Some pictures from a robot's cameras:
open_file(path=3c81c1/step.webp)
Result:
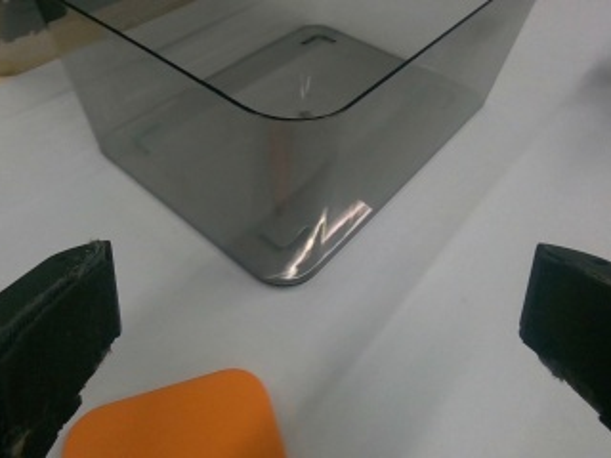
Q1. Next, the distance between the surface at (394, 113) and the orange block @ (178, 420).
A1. 14.1 cm

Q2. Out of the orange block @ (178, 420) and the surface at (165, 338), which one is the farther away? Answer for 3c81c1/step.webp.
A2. the surface at (165, 338)

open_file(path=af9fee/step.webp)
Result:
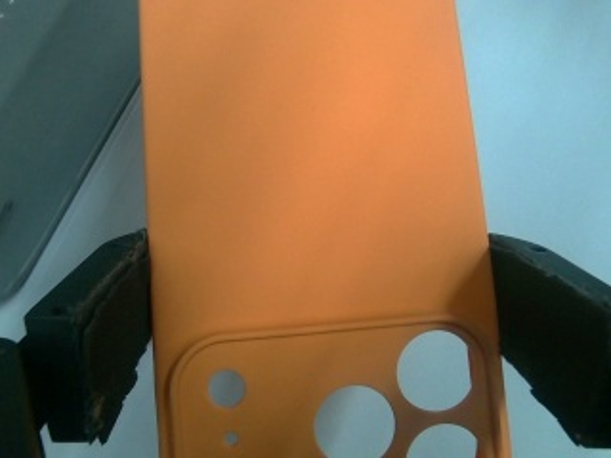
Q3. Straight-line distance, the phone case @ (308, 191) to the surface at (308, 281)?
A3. 1.8 cm

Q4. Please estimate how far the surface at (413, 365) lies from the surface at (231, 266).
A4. 9.7 cm

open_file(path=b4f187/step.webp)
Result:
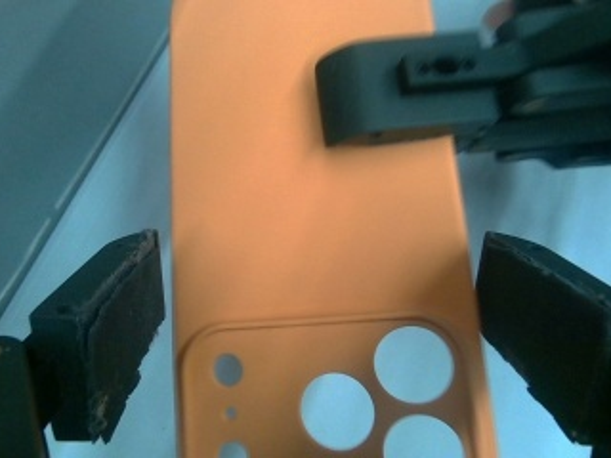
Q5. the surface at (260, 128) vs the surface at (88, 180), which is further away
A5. the surface at (88, 180)

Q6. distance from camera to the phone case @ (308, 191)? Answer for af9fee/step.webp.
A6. 8.6 cm

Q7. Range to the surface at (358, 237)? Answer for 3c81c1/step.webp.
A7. 21.8 cm

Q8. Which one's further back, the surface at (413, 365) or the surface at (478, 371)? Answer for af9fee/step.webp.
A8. the surface at (413, 365)

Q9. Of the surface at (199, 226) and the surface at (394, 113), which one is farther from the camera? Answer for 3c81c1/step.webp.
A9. the surface at (199, 226)

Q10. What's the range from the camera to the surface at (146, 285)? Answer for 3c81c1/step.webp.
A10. 19.1 cm

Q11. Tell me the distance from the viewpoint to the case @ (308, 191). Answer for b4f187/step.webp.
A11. 10.4 cm

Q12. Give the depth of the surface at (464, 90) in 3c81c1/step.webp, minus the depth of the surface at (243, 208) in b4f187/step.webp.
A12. 12.6 cm

